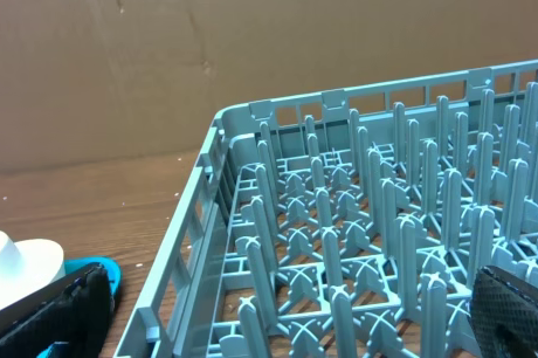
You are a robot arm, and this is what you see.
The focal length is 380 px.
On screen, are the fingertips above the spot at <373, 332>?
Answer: Yes.
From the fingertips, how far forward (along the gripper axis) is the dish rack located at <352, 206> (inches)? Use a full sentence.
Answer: The forward distance from the fingertips along the gripper's pointing direction to the dish rack located at <352, 206> is 10.6 inches.
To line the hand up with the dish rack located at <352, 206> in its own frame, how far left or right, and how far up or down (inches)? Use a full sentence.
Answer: To center the dish rack located at <352, 206> on the tool axis, the gripper moves 2.5 inches to the right and 6.1 inches down.
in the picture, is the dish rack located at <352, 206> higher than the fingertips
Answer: Yes.
